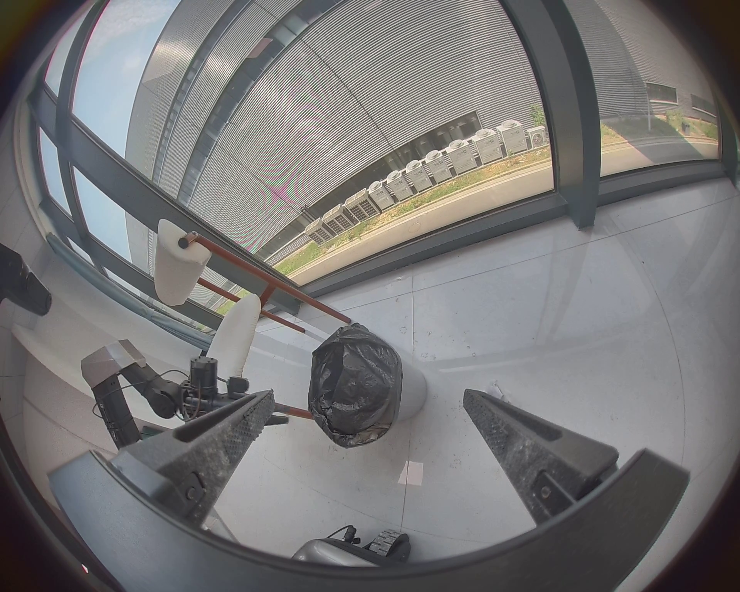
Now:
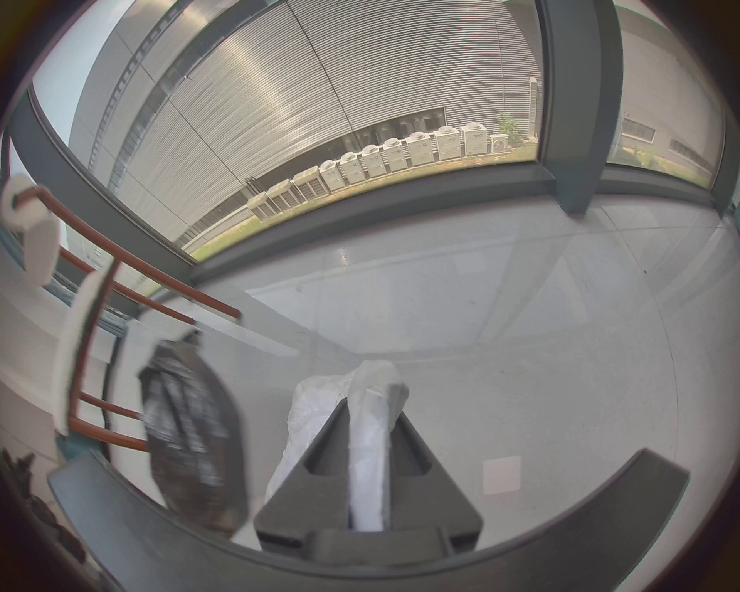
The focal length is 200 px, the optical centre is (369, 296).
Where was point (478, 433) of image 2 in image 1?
[520, 375]
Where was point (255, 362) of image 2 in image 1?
hidden
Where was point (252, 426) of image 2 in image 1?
hidden
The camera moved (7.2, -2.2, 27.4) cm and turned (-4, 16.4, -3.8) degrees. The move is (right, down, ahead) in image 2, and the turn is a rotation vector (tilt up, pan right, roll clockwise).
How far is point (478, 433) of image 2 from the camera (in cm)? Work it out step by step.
Match in image 1: (520, 375)
Lens distortion: too large to triangulate
Depth by eye ≈ 25.0 cm
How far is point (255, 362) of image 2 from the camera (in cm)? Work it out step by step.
Match in image 1: hidden, so can't triangulate
Depth by eye ≈ 46.5 cm
